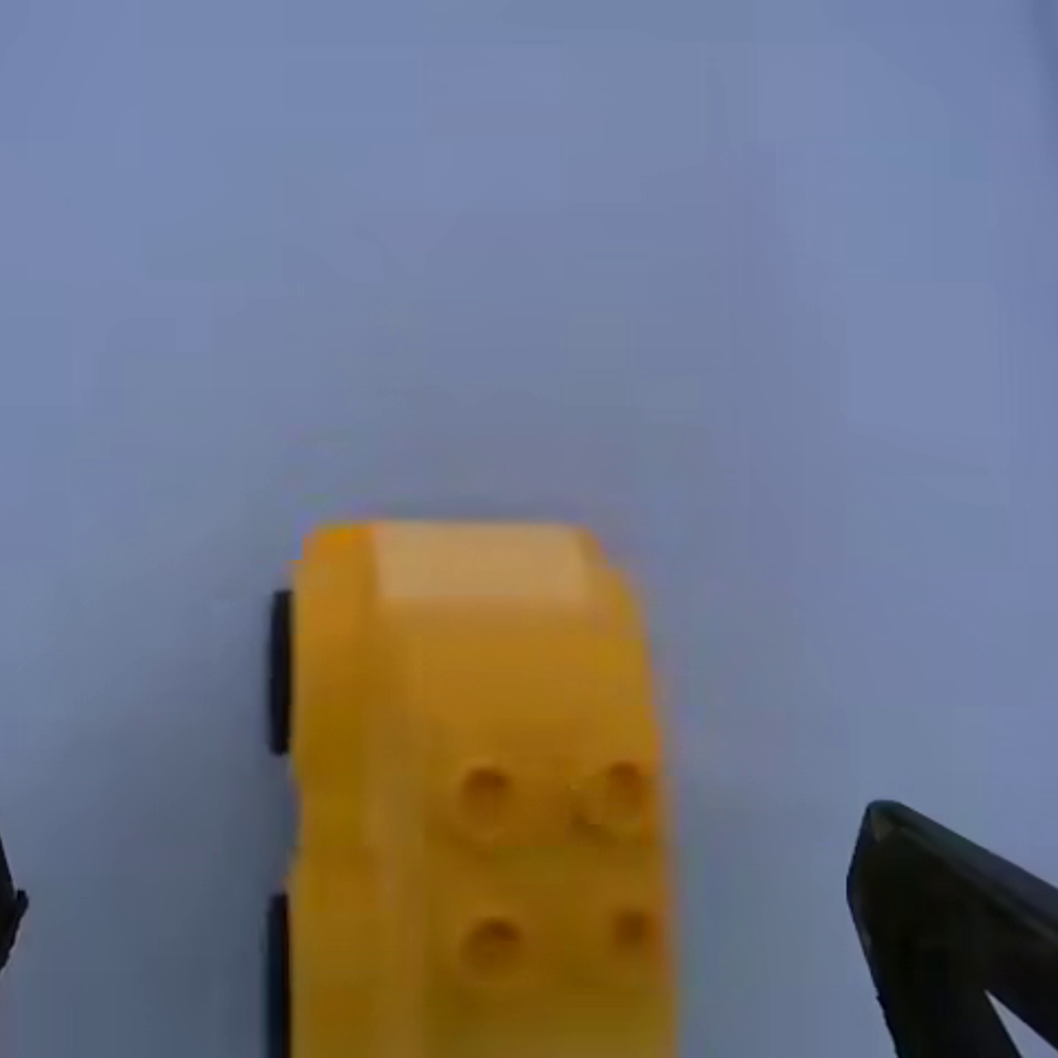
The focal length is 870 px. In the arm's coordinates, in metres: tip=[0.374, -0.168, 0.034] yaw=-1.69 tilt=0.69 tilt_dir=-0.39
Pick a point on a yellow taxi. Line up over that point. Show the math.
Yellow taxi: pixel (479, 818)
Spot straight below the gripper: (399, 834)
Error right in the picture ≈ 0.010 m
Error up in the picture ≈ 0.002 m
Picture right, in the arm's axes = (cos(yaw), sin(yaw)) = (cos(-1.69), sin(-1.69)) = (-0.119, -0.993)
Picture up, in the arm's axes = (-sin(yaw), cos(yaw)) = (0.993, -0.119)
Move = error right * picture right + error up * picture up = 0.010 * (-0.119, -0.993) + 0.002 * (0.993, -0.119) = (0.001, -0.010) m
Goal = tip + move = (0.374, -0.168) + (0.001, -0.010) = (0.375, -0.178) m
Length of the move = sqrt(0.001^2 + (-0.010)^2) = 0.010 m
Already lined up (within 0.02 m)? 0.010 < 0.02, so yes
